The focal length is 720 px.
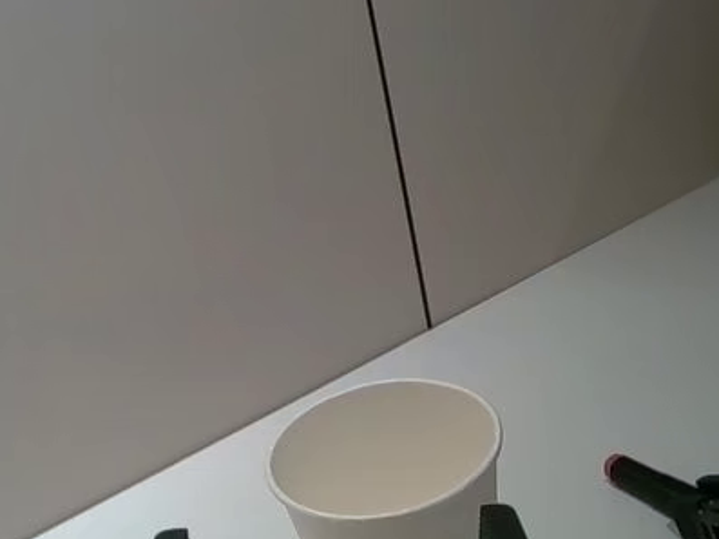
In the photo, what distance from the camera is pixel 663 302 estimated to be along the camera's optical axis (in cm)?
55.9

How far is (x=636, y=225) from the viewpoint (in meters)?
0.71

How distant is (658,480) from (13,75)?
0.40m

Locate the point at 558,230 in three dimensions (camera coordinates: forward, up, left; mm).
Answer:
(661, 34, -179)

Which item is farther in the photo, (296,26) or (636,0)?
(636,0)

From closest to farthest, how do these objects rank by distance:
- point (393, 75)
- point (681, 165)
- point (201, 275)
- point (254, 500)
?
point (254, 500)
point (201, 275)
point (393, 75)
point (681, 165)

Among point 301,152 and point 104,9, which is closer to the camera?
point 104,9

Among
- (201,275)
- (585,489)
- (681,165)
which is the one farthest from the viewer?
(681,165)

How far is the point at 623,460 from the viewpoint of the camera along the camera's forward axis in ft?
1.25

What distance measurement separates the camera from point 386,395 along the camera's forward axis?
306mm

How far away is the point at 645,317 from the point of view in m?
0.54

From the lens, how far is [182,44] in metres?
0.43

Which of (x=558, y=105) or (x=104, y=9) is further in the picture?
(x=558, y=105)

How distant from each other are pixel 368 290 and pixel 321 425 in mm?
260

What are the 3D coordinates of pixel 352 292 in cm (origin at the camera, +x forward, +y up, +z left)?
(54.0, -1.8, 0.6)

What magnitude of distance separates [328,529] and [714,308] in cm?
40.6

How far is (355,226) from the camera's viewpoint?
1.743ft

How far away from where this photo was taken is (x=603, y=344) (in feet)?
1.70

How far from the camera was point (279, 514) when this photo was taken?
15.95 inches

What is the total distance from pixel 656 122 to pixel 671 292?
211mm

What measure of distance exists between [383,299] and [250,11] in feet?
0.76

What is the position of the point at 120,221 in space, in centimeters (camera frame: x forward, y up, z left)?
(42.8, 2.9, 14.6)

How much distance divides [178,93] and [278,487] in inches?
10.79
